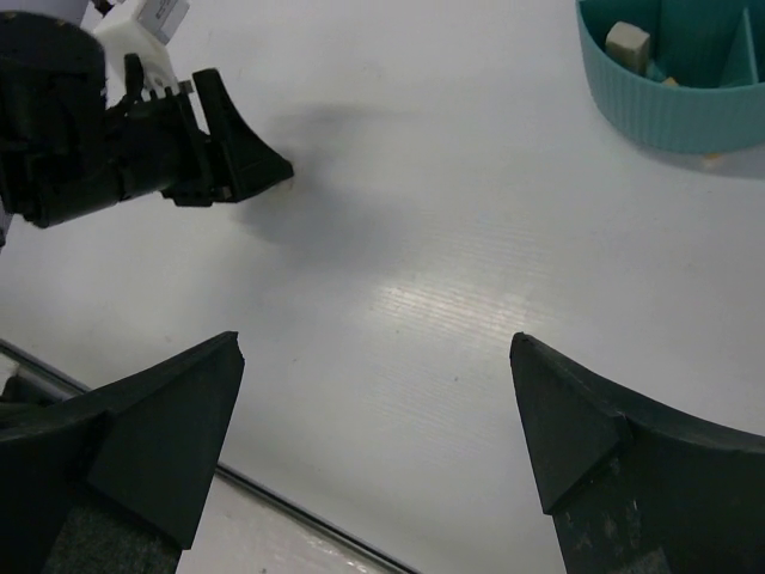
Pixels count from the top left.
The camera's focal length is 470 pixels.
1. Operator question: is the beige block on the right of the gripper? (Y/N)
Y
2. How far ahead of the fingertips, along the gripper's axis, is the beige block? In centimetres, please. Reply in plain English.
That'd be 18.2 centimetres.
